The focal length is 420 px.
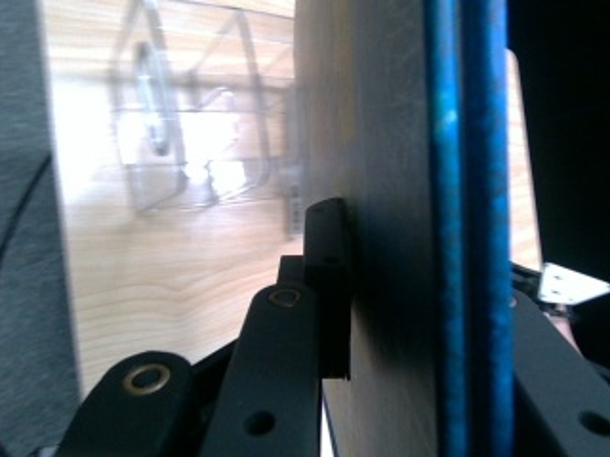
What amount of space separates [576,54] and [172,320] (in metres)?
1.527

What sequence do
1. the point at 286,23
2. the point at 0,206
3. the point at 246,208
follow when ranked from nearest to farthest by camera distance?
the point at 286,23 < the point at 246,208 < the point at 0,206

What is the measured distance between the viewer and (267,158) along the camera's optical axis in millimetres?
483

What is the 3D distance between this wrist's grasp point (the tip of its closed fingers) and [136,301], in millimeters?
337

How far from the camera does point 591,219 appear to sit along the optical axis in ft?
4.104

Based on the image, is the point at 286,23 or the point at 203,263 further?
the point at 203,263

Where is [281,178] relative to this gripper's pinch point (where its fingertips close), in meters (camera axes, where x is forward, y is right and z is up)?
(0.378, -0.042, 0.067)

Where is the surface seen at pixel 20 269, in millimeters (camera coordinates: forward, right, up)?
(883, -592, -85)

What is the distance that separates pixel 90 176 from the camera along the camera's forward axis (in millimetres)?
383

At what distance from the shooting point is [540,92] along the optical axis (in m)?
1.441

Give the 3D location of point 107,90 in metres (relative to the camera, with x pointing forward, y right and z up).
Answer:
(0.395, -0.185, 0.130)

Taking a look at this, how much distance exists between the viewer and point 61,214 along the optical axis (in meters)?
0.370

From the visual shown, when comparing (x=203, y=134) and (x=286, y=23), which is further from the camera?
(x=203, y=134)

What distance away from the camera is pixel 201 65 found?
1.468ft

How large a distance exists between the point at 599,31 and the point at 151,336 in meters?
1.544

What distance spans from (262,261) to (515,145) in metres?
0.589

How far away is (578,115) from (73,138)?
4.827 feet

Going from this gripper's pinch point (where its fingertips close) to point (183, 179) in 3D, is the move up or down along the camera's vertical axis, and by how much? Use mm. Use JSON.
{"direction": "up", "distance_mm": 57}

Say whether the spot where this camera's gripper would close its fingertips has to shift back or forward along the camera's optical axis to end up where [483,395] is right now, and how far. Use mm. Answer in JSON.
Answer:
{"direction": "back", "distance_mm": 63}

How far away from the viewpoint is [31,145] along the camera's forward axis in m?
0.909

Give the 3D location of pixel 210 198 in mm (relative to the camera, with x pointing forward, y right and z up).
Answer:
(442, -99, 31)

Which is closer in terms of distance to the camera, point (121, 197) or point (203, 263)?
point (121, 197)

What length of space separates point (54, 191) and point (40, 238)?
0.350ft

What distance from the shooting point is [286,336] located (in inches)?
2.58

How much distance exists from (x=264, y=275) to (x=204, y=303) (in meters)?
0.073

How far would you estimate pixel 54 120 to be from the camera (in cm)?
37.1

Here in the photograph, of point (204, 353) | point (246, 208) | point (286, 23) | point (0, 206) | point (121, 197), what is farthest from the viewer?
point (0, 206)
